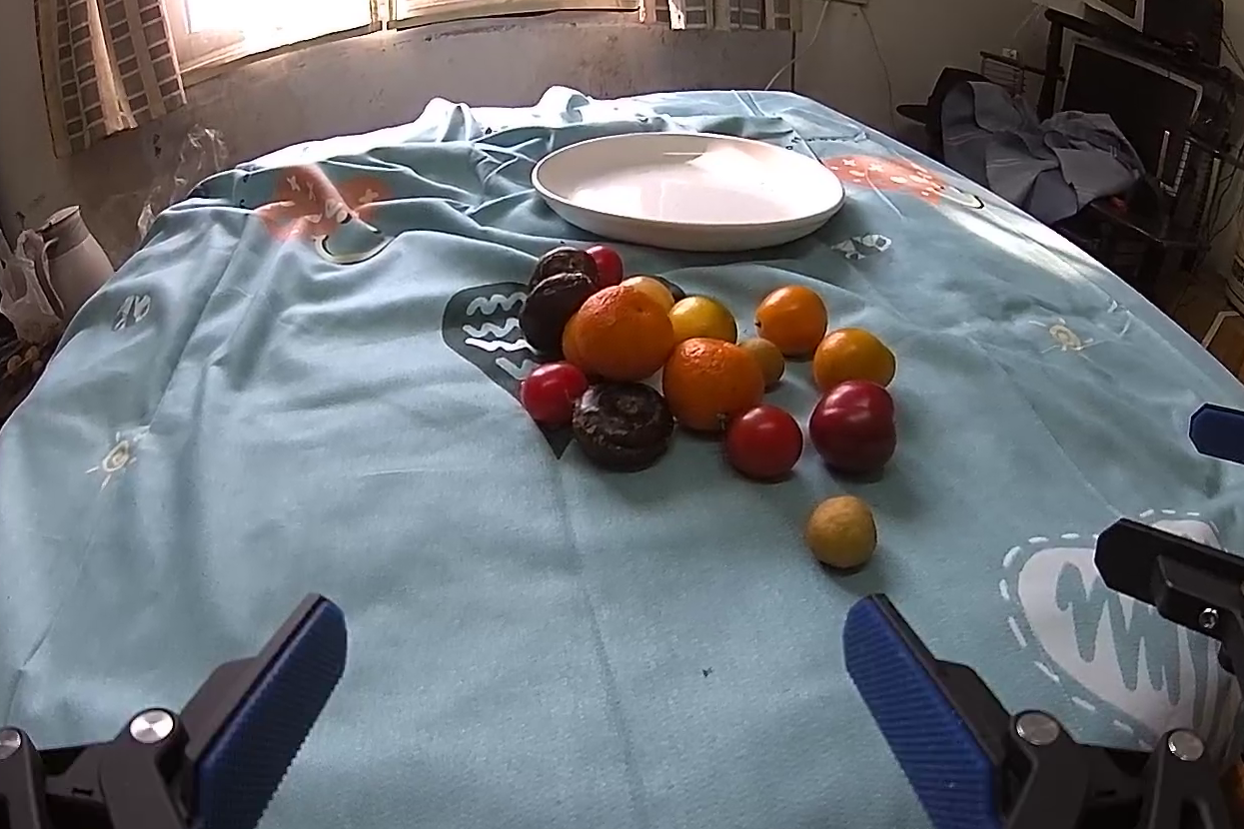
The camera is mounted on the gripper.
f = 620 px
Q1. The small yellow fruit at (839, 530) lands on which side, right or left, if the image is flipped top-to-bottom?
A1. Right

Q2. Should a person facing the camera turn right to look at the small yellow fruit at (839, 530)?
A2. No

